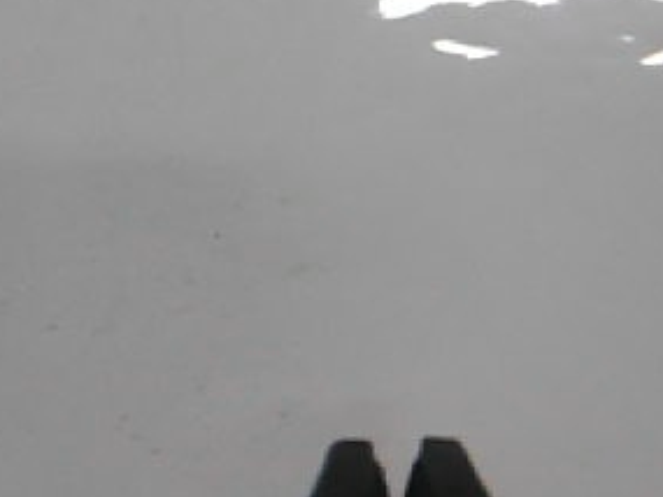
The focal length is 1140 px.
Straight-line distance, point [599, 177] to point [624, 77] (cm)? 1.6 centimeters
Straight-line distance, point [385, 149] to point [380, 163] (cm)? 0.2 centimeters
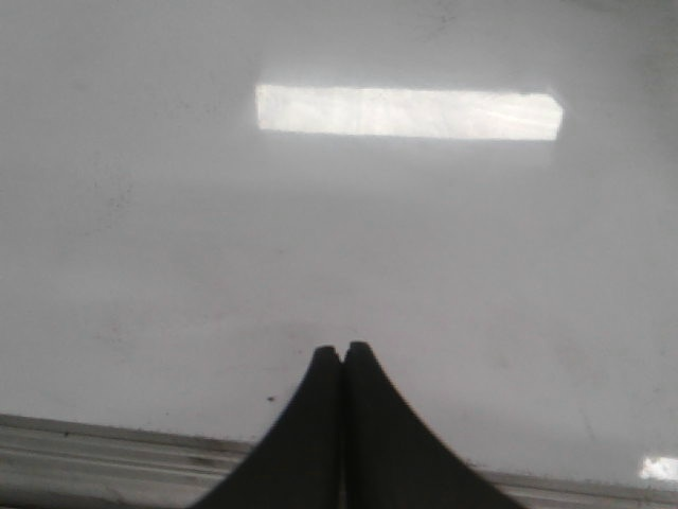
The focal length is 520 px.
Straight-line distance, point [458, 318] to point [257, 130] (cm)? 8.3 centimeters
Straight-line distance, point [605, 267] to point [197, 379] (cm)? 12.0 centimeters
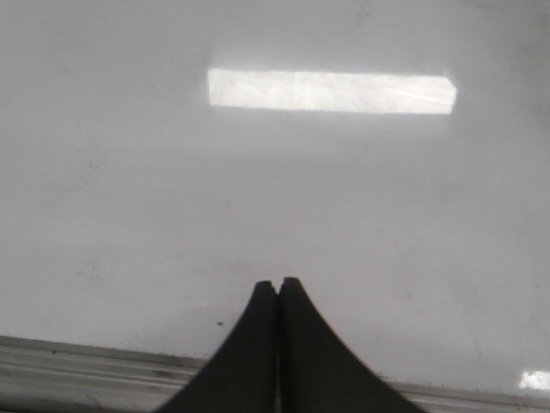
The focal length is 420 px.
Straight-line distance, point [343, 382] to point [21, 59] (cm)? 17.1 centimeters
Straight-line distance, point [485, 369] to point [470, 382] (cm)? 0.7 centimeters
